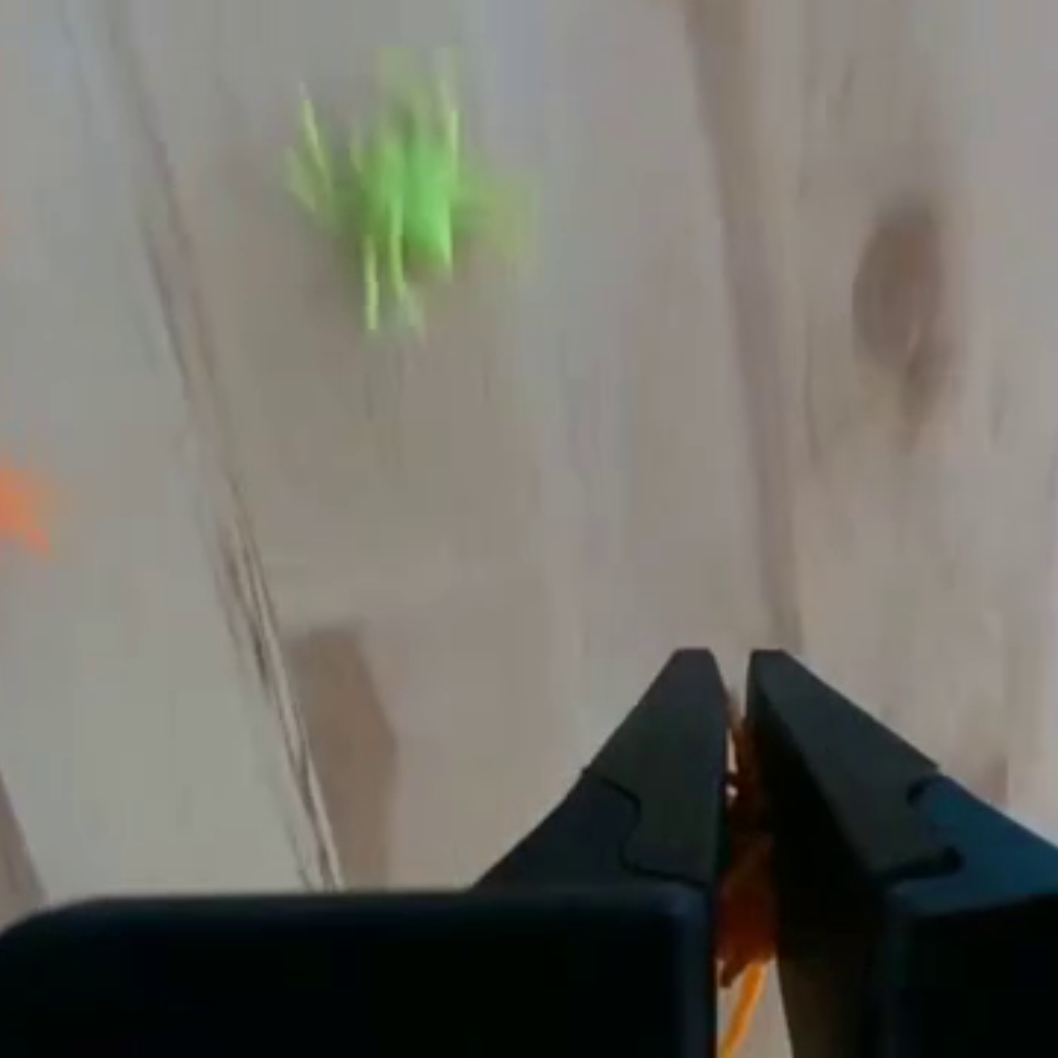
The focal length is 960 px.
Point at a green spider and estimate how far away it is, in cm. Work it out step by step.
Pixel: (412, 201)
Edges: (328, 227), (471, 173)
Size in the image = √((471 − 328)² + (227 − 173)²) = 153 px
Real size ≈ 2.2 cm
Depth = focal length × real size / size in the image = 960 × 2.2 / 153 = 13.8 cm
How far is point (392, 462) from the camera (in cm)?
15.0
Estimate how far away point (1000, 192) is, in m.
0.166
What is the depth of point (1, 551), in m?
0.137
